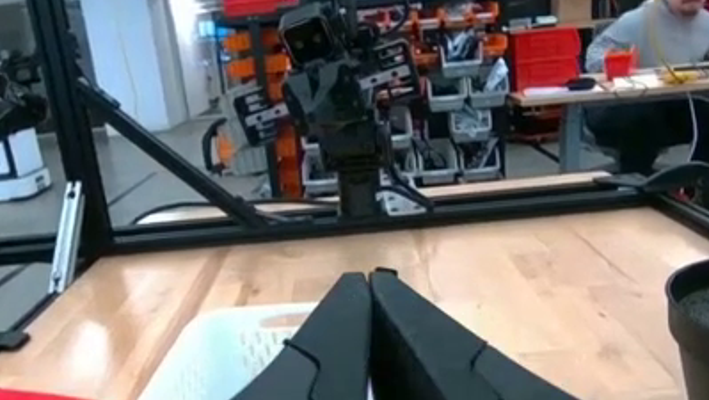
Say how much deeper the surface at (649, 93) sits than the surface at (315, 112). Measure in cm.
=> Roughly 166.6 cm.
Can you tell how far the surface at (141, 315) is from the camera? Measure in cm.
=> Roughly 56.7 cm.
What's the camera depth reading for the surface at (551, 54)? Measure in cm.
=> Roughly 240.4 cm.
Depth-wise, which is further back, the surface at (551, 331) or the surface at (477, 283)?
=> The surface at (477, 283).
Can you tell how far the surface at (82, 0) is from the camera? Measure in cm.
=> Roughly 468.5 cm.
Find the real distance, not the image one, between the surface at (649, 93) and the surface at (477, 283). Measure in cm.
=> Roughly 193.8 cm.
Distance of the surface at (82, 0) relative to the surface at (315, 112)? Measure in cm.
=> Roughly 501.3 cm.
